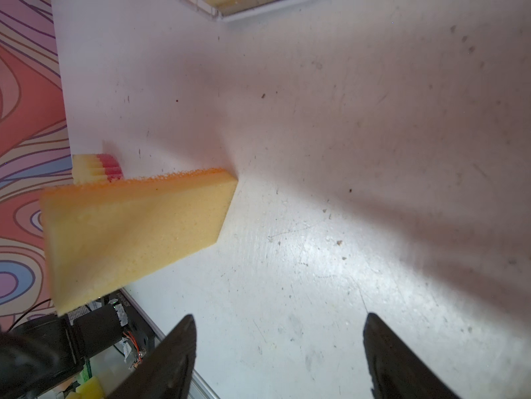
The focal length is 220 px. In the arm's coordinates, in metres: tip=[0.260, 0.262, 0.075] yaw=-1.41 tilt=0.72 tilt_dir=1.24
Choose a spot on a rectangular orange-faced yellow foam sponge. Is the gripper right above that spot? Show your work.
Rectangular orange-faced yellow foam sponge: pixel (119, 227)
Going straight down, the gripper lands at: (333, 269)
Offset right in the picture ≈ -0.098 m
Offset up in the picture ≈ 0.028 m
Picture right, in the arm's axes = (cos(yaw), sin(yaw)) = (cos(-1.41), sin(-1.41)) = (0.160, -0.987)
Picture up, in the arm's axes = (-sin(yaw), cos(yaw)) = (0.987, 0.160)
Move = offset right × picture right + offset up × picture up = -0.098 × (0.160, -0.987) + 0.028 × (0.987, 0.160) = (0.012, 0.101) m
Target = tip + move = (0.260, 0.262) + (0.012, 0.101) = (0.272, 0.363) m
Distance to move = √(0.012² + 0.101²) = 0.102 m
Lined up (within 0.02 m)? 0.102 ≥ 0.02, so no
